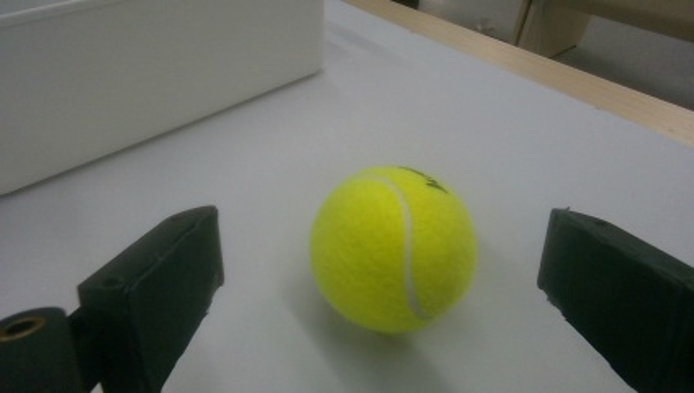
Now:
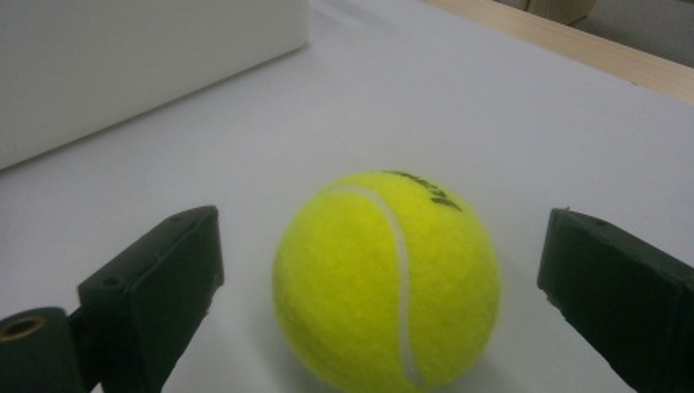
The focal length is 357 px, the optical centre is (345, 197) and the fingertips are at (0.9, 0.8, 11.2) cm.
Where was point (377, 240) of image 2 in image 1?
[389, 207]
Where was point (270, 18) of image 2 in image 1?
[291, 49]
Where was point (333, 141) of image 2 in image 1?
[345, 151]
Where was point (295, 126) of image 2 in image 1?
[312, 139]
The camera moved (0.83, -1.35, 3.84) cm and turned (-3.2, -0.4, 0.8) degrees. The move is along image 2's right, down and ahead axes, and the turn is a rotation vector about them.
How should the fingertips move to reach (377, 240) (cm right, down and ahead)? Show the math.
In image 1: (389, 207)
Lens distortion: small
Corrected for the turn = (389, 207) rotated by (3.2, 0.4, -0.8) degrees = (392, 186)
Parallax in y = 186 - 240 = -54 px
Pixels from centre = 186 - 197 = -11 px
Depth = (focal length * move down - pixels from centre * move ahead) / parallax = (357 * (-1.35) - (-11) * 3.84) / (-54) = (-481.95 - (-42.24)) / (-54) = -439.71 / (-54) = 8.1 cm
Right of the camera = (x - centre x) * depth / focal length = (377 - 345) * 8.1 / 357 = 0.7 cm
Down from the camera = (y - centre y) * depth / focal length = (240 - 197) * 8.1 / 357 = 1.0 cm
Offset = (right, down, depth) - fingertips = (0.7, 1.0, 8.1) - (0.9, 0.8, 11.2) = (-0.2, 0.2, -3.1) cm
Is that point where the fingertips would close? maybe
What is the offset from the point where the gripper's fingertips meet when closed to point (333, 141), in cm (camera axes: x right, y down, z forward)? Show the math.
In image 1: (345, 151)
Lens distortion: small
Corrected for the turn = (345, 151) rotated by (3.2, 0.4, -0.8) degrees = (347, 131)
Parallax in x = 347 - 333 = 14 px
Pixels from centre = 347 - 345 = 2 px
Depth = (focal length * move right - pixels from centre * move ahead) / parallax = (357 * 0.83 - 2 * 3.84) / 14 = (296.31 - 7.68) / 14 = 288.63 / 14 = 20.6 cm
Right of the camera = (x - centre x) * depth / focal length = (333 - 345) * 20.6 / 357 = -0.7 cm
Down from the camera = (y - centre y) * depth / focal length = (141 - 197) * 20.6 / 357 = -3.2 cm
Offset = (right, down, depth) - fingertips = (-0.7, -3.2, 20.6) - (0.9, 0.8, 11.2) = (-1.6, -4.0, 9.4) cm
Is that point where the fingertips would close? no
